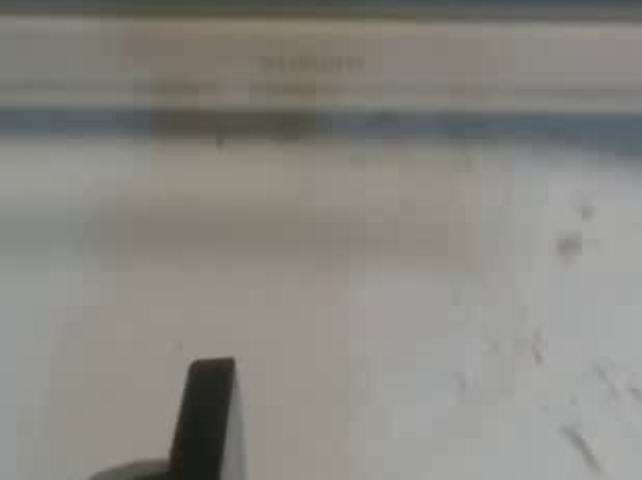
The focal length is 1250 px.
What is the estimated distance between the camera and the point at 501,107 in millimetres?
543

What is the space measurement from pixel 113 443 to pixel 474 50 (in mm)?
213

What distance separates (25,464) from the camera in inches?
18.75

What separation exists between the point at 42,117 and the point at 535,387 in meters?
0.245

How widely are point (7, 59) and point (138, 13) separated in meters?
0.060

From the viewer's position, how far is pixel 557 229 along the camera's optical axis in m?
0.540

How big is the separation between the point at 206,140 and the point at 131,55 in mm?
62

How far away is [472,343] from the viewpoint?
1.670 ft

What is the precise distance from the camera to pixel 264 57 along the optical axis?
514 millimetres

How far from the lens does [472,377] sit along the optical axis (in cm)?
50.1

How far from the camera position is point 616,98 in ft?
1.779

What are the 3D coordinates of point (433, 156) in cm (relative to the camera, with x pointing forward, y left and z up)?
(55.6, -5.0, 3.7)

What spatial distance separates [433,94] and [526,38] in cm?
4.8

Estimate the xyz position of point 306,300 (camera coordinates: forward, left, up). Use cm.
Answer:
(51.7, 0.6, -2.5)

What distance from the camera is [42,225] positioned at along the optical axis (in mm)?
532

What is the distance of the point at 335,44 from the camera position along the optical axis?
0.509m

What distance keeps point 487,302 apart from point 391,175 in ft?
0.238

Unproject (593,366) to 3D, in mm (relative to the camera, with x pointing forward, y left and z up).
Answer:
(506, -108, -50)

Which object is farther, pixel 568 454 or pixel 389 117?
pixel 389 117
